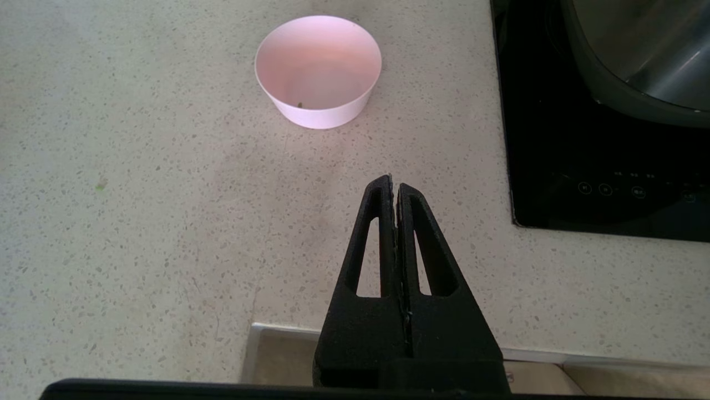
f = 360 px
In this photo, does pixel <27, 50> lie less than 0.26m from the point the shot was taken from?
No

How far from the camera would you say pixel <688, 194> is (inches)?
12.6in

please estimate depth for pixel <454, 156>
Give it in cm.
34.1cm

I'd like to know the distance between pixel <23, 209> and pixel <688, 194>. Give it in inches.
23.3in

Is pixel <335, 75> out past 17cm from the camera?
Yes

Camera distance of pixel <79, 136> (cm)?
34.8cm

